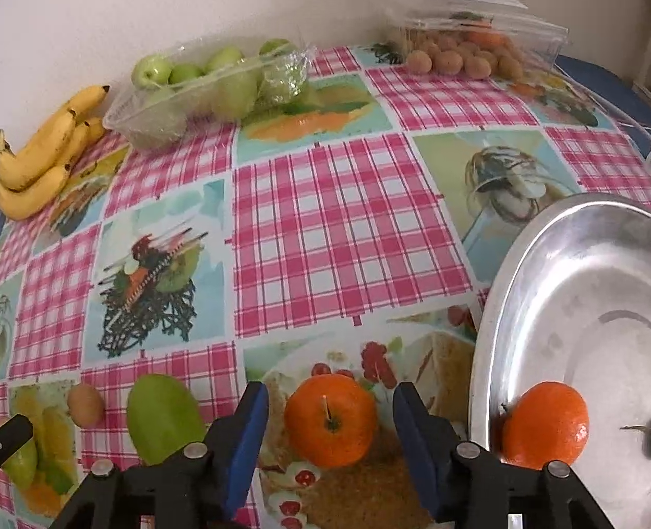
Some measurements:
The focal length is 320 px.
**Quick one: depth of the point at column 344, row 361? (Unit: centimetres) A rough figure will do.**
14 cm

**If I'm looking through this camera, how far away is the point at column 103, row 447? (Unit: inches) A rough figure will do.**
5 in

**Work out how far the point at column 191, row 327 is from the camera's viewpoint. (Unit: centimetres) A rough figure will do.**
16 cm

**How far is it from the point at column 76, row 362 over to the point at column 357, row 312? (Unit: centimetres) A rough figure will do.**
19 cm

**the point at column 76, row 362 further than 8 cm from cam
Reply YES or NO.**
YES

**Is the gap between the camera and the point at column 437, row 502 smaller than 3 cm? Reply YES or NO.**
NO

